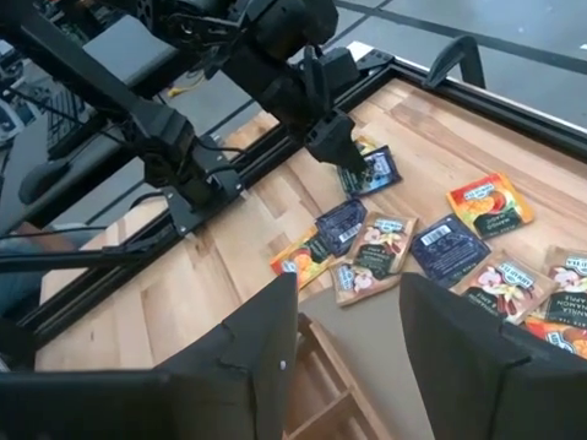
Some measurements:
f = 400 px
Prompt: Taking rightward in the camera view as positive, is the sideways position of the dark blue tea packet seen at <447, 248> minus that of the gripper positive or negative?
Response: Positive.

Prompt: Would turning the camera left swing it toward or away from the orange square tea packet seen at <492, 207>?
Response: Away from.

